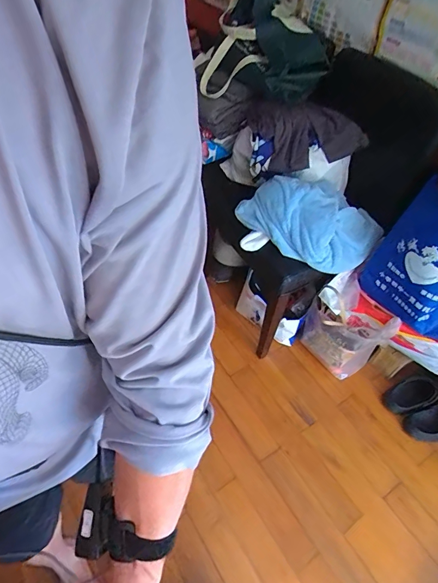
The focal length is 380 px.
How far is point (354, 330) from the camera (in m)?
1.260
